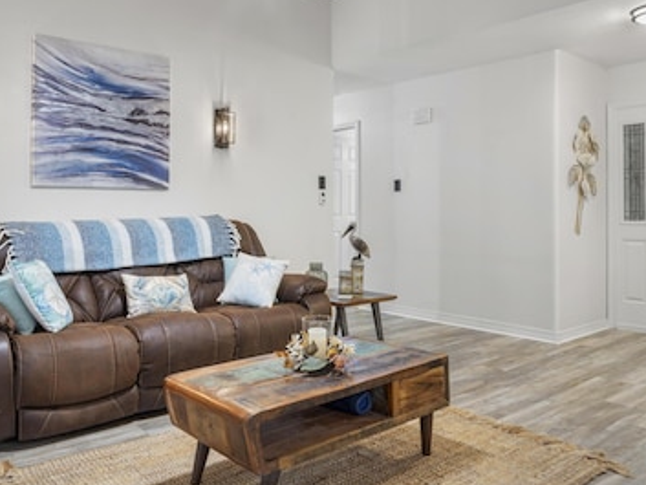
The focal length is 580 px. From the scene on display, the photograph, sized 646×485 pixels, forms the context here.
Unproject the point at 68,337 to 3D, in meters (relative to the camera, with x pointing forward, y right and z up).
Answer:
(2.72, -1.23, -0.46)

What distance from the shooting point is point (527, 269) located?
16.6 feet

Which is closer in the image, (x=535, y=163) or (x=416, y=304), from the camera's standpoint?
(x=535, y=163)

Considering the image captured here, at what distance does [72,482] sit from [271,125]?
10.7 feet

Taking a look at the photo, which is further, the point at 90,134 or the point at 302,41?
the point at 302,41

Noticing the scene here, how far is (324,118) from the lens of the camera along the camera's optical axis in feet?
17.2

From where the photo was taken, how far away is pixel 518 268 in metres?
5.13

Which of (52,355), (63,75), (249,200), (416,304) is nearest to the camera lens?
(52,355)

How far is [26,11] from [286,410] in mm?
3093

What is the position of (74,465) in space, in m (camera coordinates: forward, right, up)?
(2.45, -1.08, -0.96)

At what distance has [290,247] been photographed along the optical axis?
5.03 m

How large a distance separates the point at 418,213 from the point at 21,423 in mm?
4214

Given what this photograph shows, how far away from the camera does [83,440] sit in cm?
275

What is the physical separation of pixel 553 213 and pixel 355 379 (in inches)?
127

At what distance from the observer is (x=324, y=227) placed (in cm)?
528

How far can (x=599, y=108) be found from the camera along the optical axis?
5.43 meters

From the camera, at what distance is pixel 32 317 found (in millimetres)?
2872

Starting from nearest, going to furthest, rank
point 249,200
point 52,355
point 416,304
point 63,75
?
point 52,355 → point 63,75 → point 249,200 → point 416,304

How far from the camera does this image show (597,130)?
5.42 m

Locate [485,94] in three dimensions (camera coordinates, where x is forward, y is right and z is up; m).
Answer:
(5.29, 1.44, 1.33)

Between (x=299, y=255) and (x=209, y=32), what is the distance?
200cm

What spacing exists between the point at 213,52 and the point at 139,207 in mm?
1371

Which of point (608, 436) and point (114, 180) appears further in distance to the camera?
point (114, 180)
